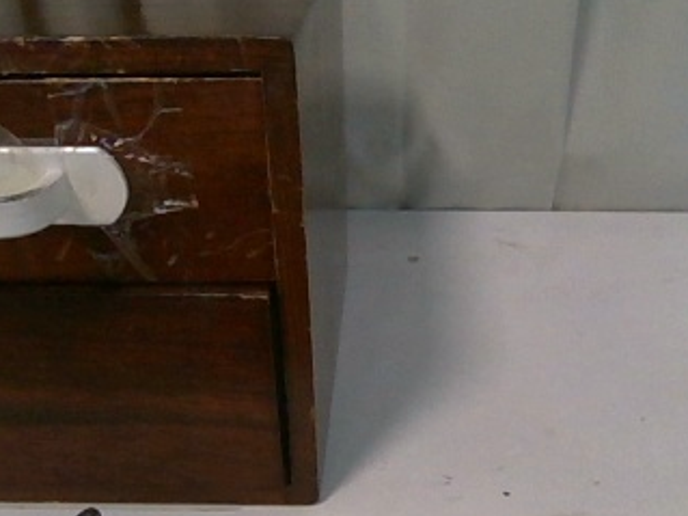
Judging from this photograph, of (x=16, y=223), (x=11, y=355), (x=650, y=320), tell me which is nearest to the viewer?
(x=16, y=223)

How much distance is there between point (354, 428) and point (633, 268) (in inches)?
10.45

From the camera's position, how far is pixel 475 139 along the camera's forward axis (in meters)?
0.650

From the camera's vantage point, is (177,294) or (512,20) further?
(512,20)

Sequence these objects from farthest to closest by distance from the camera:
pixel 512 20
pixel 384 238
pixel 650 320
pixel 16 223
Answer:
pixel 384 238 > pixel 512 20 > pixel 650 320 > pixel 16 223

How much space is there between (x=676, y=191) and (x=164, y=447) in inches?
18.30

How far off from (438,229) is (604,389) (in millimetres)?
227

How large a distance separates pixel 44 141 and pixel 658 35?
0.451m

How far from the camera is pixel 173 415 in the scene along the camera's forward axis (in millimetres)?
365

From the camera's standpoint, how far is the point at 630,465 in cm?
41.6

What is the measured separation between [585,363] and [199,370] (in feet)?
0.816

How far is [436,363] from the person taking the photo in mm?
502

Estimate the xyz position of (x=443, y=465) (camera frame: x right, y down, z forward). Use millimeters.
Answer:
(49, 103, 419)

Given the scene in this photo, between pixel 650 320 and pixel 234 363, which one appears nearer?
pixel 234 363

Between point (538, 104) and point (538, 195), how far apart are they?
0.074m

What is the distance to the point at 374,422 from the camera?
45.2cm

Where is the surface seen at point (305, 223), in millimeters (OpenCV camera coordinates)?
(-15, -13, 330)

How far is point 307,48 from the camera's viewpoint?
34.2 cm

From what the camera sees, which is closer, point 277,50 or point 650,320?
point 277,50

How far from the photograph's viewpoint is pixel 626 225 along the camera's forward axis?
665 millimetres

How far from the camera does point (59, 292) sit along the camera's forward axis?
0.341 m

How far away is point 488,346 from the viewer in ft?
1.698

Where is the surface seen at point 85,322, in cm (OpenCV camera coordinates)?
(-10.3, 2.6, 34.6)
